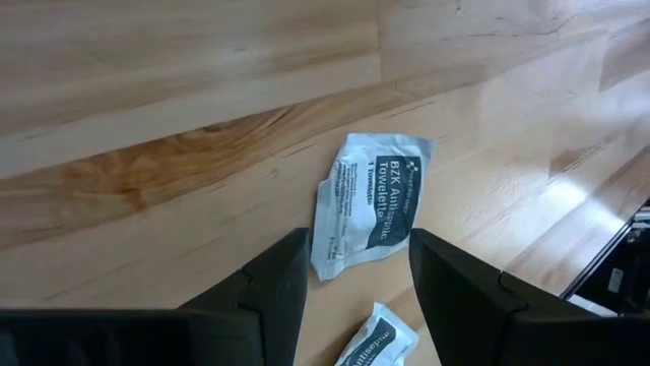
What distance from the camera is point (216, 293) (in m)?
0.062

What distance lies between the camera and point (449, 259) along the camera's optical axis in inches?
3.08

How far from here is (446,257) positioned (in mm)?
79

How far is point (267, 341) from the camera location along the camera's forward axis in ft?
0.202

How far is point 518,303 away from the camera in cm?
5.9

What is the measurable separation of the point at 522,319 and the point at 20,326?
6.6cm

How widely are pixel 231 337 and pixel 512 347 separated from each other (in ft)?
0.150

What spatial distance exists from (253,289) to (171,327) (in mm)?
30

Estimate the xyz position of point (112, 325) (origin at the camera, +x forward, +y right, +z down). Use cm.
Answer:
(3.4, -2.3, 1.5)

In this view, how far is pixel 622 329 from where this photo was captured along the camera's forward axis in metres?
0.037

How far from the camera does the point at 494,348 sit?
6.0cm

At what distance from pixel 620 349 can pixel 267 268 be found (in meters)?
0.059

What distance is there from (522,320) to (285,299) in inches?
1.83

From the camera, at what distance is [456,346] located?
73 millimetres

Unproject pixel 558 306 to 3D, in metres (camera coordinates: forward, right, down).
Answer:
(0.058, 0.041, 0.022)

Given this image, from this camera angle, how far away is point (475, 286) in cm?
6.5

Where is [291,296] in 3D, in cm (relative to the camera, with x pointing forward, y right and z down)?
(8.2, -0.9, 2.7)
